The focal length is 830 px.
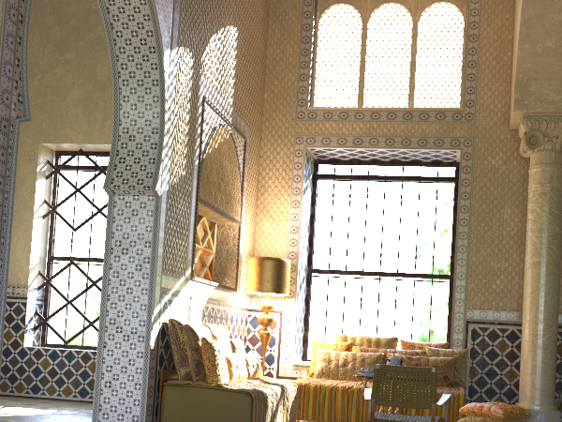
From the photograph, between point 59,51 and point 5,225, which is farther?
point 59,51

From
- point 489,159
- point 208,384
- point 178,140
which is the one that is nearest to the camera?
point 208,384

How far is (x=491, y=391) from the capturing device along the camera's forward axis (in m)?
14.1

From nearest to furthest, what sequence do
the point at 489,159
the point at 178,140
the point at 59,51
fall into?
the point at 178,140
the point at 489,159
the point at 59,51

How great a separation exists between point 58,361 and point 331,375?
547 centimetres

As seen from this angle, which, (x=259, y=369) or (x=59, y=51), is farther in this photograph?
(x=59, y=51)

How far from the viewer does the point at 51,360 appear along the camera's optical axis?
15.8 m

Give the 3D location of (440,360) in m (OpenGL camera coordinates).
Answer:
(2.68, -2.49, -13.65)

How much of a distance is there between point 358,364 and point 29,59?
29.4 ft

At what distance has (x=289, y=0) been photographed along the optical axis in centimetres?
1603

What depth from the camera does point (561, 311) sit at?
553 inches

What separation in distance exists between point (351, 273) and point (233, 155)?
3608mm

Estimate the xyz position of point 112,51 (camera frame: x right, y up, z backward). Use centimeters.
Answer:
(-209, 197, -1068)

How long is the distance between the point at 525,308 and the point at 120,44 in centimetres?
757

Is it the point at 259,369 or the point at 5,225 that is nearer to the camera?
the point at 5,225

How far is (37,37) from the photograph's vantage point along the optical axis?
17.0m

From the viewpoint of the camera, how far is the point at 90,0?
55.5 ft

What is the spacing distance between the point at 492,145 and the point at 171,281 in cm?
672

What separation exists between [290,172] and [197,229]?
3149 millimetres

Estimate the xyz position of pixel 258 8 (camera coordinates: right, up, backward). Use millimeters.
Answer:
(-385, 3575, -15310)

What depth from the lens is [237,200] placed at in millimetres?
14152

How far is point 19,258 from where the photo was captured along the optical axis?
1635 cm

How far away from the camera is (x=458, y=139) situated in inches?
588
